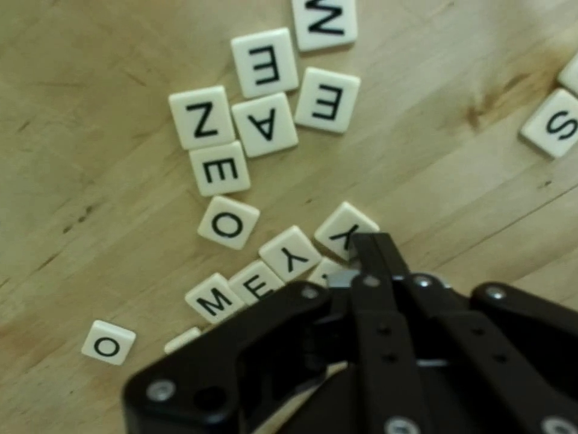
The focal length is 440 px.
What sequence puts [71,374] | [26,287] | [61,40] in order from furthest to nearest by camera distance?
[71,374] → [26,287] → [61,40]

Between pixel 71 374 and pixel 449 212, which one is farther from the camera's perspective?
pixel 71 374

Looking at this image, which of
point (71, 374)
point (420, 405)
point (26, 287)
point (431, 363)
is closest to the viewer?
point (420, 405)

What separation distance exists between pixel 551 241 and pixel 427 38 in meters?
0.10

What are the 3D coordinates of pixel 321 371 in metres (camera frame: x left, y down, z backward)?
(-0.009, 0.043, -0.124)

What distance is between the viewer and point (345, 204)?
6.56 inches

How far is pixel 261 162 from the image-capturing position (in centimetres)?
16.0

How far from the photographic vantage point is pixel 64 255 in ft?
0.58

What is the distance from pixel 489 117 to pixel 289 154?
7.1 cm

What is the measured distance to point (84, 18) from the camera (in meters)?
0.14

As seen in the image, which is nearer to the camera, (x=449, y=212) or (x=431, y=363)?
(x=431, y=363)

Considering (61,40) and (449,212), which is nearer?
(61,40)

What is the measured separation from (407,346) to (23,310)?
168 millimetres

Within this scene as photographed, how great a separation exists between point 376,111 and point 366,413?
0.352ft

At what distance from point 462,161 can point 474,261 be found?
4.6 cm

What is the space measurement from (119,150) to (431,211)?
118 millimetres

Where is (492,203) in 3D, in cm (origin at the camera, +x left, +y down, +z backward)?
(-7.9, -0.5, -17.2)

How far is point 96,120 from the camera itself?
15.1cm

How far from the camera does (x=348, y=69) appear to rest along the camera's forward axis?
5.74 inches

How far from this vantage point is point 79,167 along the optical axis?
0.16 meters

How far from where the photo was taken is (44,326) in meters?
0.19

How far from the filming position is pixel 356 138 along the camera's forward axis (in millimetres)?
157

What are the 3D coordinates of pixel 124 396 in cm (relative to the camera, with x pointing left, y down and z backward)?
(3.1, 3.4, -8.2)
